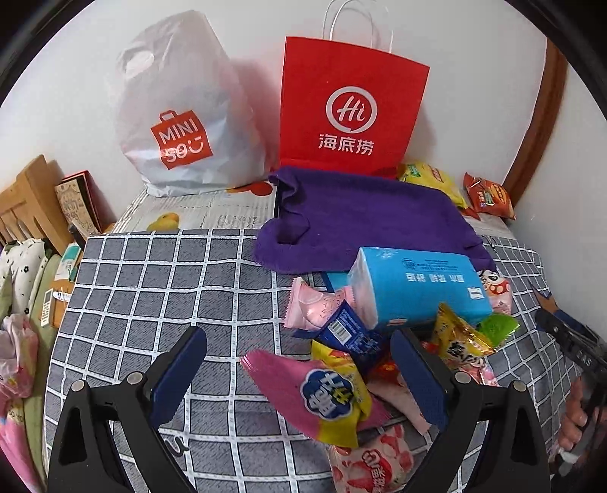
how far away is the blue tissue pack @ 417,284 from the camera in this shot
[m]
The blue tissue pack @ 417,284 sits about 0.201 metres away.

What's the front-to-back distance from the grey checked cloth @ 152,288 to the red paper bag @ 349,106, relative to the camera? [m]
Something like 0.068 metres.

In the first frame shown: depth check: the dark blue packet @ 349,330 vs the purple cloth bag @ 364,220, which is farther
Farther: the purple cloth bag

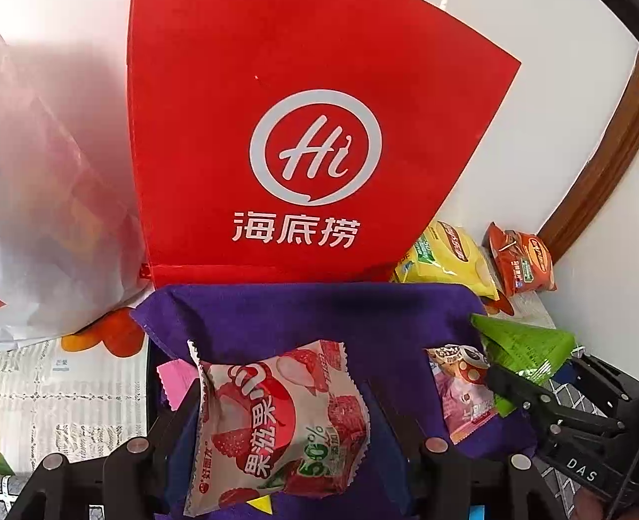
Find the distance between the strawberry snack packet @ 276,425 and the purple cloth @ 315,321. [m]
roughly 0.188 metres

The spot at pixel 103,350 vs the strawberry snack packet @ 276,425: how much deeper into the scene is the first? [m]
Roughly 0.115 metres.

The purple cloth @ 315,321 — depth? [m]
0.268 metres from the camera.

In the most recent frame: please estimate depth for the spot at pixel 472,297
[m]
0.325 metres.

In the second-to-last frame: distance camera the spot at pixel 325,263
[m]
I'd say 0.258 metres.

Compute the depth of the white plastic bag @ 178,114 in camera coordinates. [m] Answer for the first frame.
It's roughly 0.255 metres from the lens.

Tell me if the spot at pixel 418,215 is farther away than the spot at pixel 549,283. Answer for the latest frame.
no

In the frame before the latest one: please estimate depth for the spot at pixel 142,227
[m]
The spot at pixel 142,227 sits about 0.306 metres away.

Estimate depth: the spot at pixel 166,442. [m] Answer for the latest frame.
I'd estimate 0.062 metres.

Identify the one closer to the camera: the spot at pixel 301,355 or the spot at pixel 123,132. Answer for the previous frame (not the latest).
The spot at pixel 301,355 is closest.

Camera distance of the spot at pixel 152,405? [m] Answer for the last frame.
Depth: 0.155 metres.

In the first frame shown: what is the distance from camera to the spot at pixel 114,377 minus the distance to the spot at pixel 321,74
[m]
My estimate is -0.106 metres.

